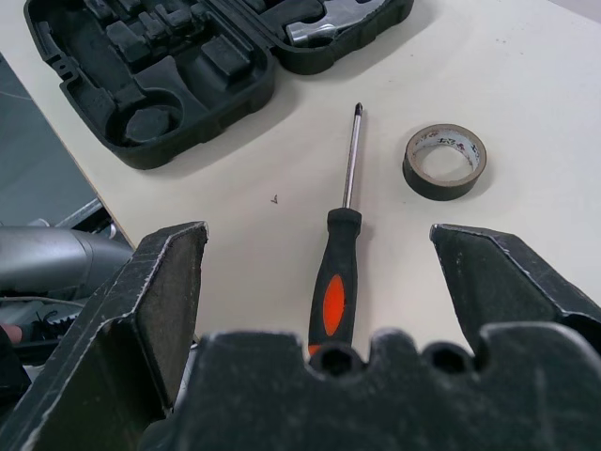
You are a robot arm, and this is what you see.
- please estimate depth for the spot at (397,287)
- The depth is 8.5 in.
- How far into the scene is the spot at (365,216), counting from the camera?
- I'd estimate 9.4 in.
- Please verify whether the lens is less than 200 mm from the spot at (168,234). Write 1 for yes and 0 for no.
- 1
